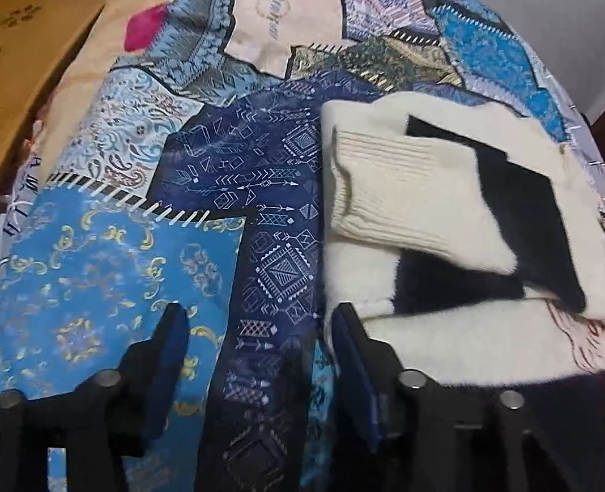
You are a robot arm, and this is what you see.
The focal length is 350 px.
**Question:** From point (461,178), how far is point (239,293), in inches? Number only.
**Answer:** 6.6

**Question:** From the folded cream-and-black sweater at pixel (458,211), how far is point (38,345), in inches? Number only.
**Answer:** 11.0

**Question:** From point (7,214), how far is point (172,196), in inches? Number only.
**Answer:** 8.3

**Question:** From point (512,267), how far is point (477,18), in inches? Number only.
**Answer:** 23.2

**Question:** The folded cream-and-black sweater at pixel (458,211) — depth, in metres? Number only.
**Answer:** 0.208

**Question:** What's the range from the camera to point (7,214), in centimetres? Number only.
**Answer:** 26.5

